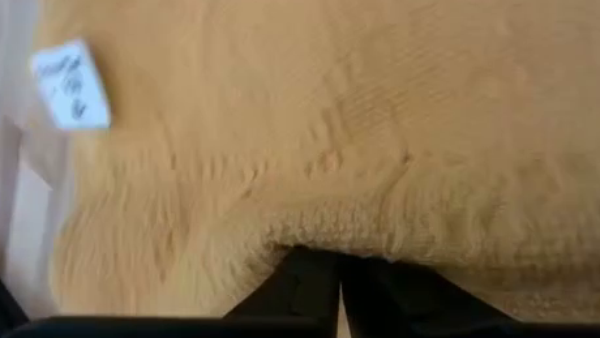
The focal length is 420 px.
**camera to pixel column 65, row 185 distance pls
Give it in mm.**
The camera is 239 mm from pixel column 65, row 185.

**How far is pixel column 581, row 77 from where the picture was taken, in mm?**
Somewhere near 99 mm.

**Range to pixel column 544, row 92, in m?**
Roughly 0.103 m from the viewpoint.

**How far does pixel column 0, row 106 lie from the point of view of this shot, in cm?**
Looks like 28.3 cm.

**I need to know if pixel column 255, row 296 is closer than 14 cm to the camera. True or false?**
True

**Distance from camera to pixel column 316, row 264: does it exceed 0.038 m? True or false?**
True

